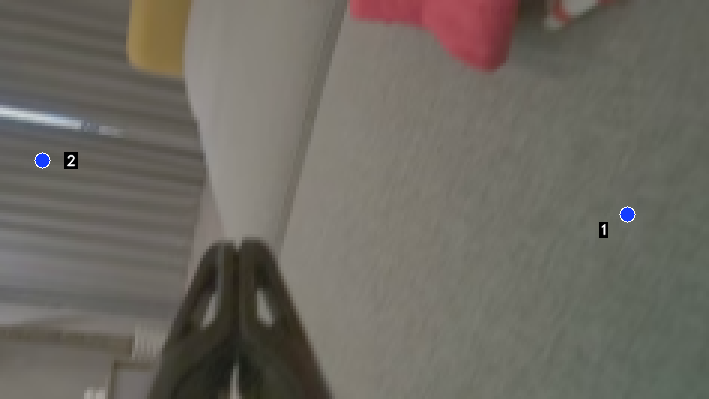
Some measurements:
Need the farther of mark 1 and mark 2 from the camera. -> Mark 2 is the farther one.
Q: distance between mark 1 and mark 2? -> Looks like 391.8 cm.
